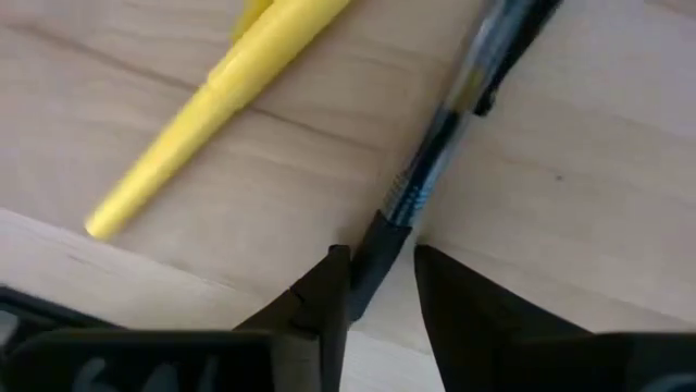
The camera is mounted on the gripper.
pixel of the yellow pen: (214, 99)
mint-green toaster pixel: No mint-green toaster visible.
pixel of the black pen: (457, 113)
